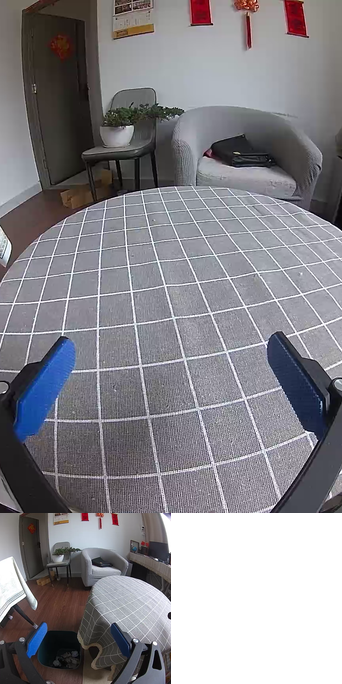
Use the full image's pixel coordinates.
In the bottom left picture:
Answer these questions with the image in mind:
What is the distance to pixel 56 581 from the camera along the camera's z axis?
158.5 centimetres

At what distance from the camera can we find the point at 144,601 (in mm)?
265

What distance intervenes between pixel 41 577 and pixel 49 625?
155.1cm

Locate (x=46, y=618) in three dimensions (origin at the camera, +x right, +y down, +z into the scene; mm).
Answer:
(-438, 223, 819)

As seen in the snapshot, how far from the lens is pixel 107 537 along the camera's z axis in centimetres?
124.1

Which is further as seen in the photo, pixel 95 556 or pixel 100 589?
pixel 95 556

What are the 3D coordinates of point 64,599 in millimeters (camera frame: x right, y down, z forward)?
(-289, 21, 1093)

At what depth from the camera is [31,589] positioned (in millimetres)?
1351

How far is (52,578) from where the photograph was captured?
1.58m

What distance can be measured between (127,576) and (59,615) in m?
1.52

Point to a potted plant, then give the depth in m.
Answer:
(59, 556), 1.175 m

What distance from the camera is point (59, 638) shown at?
457 millimetres

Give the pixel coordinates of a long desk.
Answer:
(158,567)

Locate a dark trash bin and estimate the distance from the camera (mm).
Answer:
[59, 648], 537 mm

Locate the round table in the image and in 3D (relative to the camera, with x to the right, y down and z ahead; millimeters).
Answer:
(131, 605), at (162, 22, 248)

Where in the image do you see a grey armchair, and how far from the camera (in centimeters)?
(105, 571), 106.8 centimeters

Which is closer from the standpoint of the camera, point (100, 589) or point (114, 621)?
point (114, 621)

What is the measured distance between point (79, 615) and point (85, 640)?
608mm

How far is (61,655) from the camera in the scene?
19.64 inches

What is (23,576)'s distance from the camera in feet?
5.30

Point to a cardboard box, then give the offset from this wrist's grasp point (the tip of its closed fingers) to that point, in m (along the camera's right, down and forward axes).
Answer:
(44, 580), offset (-0.803, -0.413, 1.332)

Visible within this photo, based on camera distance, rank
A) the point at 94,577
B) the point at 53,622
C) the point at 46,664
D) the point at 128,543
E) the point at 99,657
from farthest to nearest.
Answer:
1. the point at 128,543
2. the point at 94,577
3. the point at 53,622
4. the point at 46,664
5. the point at 99,657

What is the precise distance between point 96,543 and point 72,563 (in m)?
0.66
